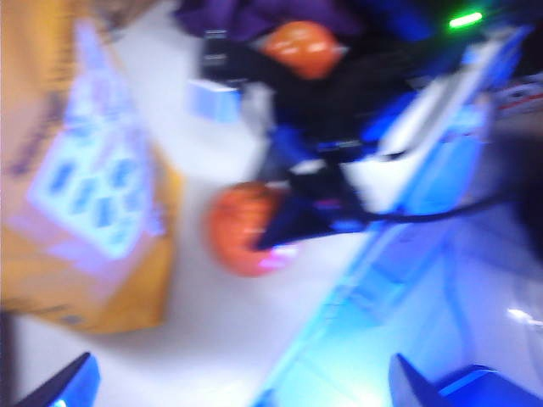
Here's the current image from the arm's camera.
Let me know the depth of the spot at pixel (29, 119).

15.5cm

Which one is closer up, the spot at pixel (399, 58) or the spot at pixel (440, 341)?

the spot at pixel (399, 58)

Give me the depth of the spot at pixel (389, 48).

21.6cm

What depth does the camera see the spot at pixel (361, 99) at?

23.0cm

